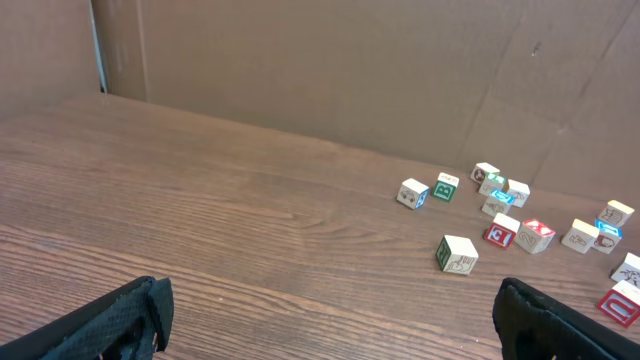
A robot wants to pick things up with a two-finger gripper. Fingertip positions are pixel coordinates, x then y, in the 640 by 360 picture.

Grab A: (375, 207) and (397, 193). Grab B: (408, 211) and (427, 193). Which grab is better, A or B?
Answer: B

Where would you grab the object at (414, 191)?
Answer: [[395, 188], [429, 208]]

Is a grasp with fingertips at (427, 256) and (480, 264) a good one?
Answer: Yes

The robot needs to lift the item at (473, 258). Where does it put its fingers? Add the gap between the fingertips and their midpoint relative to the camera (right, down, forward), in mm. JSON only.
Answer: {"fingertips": [[426, 247], [483, 273]], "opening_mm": 64, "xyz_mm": [147, 88, 361]}

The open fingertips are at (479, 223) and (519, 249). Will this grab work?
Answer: Yes

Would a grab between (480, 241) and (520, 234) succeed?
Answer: No

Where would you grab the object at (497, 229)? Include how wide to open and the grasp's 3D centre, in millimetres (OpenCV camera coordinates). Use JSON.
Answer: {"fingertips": [[473, 223], [528, 246]], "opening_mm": 68, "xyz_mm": [232, 70, 419]}

